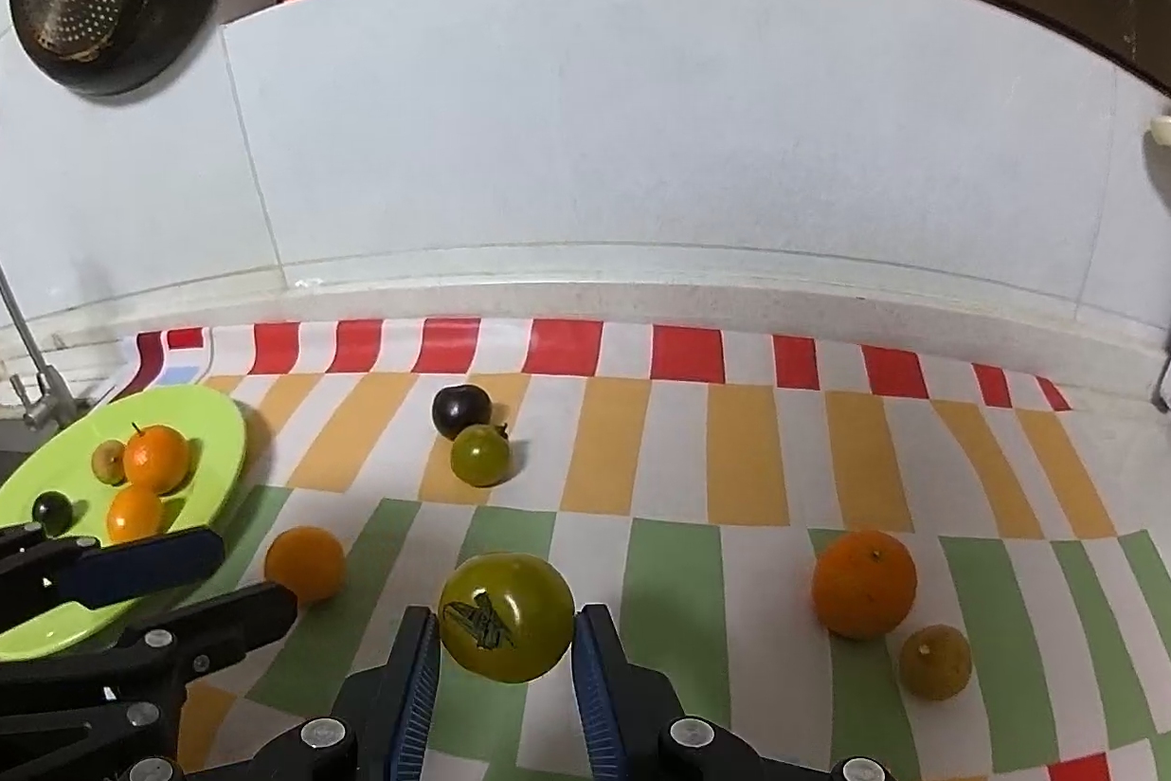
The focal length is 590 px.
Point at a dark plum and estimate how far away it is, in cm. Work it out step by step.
Pixel: (461, 410)
Endpoints: (433, 420), (488, 395)
Size in pixels = √((488 - 433)² + (420 - 395)²) = 60 px
Physical size ≈ 3.1 cm
Depth = focal length · physical size / size in pixels = 590 · 3.1 / 60 = 30.5 cm
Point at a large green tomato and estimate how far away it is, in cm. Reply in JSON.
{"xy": [507, 616], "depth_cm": 11.2}
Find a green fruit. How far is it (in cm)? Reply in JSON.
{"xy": [480, 455], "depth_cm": 26.3}
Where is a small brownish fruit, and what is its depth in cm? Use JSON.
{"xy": [935, 663], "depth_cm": 15.0}
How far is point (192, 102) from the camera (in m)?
0.30
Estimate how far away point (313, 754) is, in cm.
7.2
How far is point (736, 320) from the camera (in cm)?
32.9
